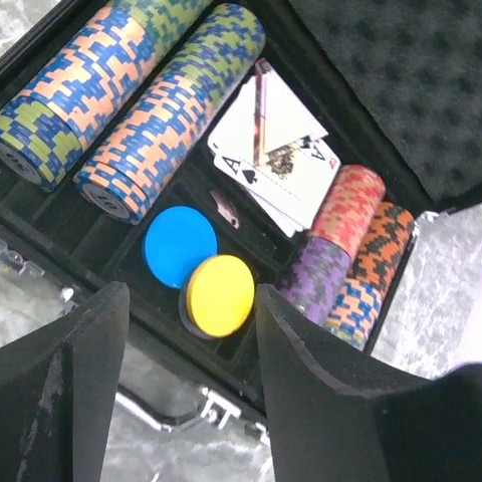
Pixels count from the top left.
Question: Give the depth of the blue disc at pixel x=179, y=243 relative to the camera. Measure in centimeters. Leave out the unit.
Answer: 26.3

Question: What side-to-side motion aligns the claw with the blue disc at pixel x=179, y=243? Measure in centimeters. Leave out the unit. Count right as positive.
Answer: -1.1

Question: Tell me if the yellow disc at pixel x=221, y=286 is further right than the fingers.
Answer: yes

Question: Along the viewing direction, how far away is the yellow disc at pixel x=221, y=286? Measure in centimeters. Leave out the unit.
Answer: 26.6

